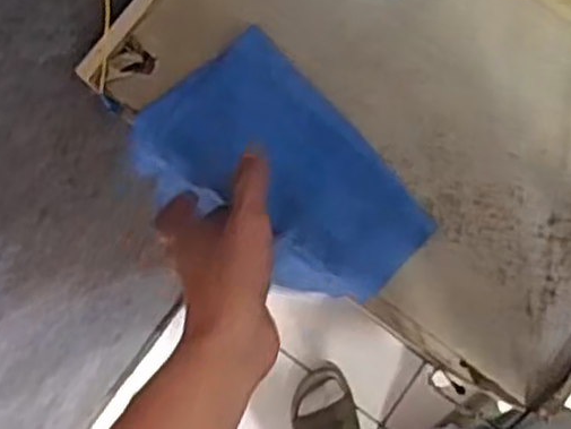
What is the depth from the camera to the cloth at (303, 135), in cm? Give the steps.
Edge pixels: (179, 82), (378, 292)
True size across the view ≈ 19.8 cm
Size in the image = sqrt((378 - 179)^2 + (292 - 82)^2) = 289 px
Focal length ≈ 820 px
Depth = focal length * true size / size in the image = 820 * 19.8 / 289 = 56.2 cm
